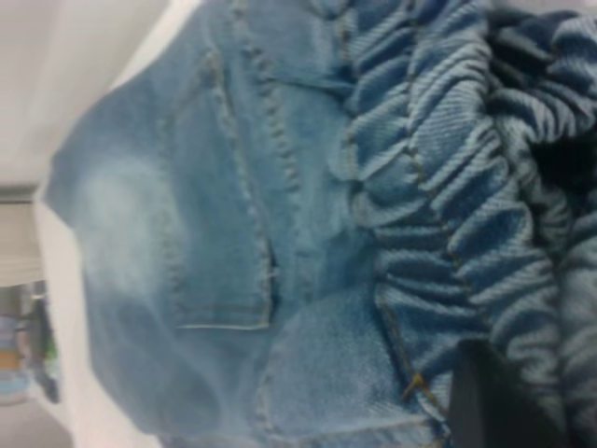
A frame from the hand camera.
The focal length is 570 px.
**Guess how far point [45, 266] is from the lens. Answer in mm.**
850mm

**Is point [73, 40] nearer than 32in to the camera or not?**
yes

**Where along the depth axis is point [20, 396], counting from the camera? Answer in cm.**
229.4cm

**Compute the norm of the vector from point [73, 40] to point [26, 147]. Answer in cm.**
30.4cm

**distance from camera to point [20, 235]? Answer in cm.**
92.1cm

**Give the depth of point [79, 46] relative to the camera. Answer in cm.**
51.2cm

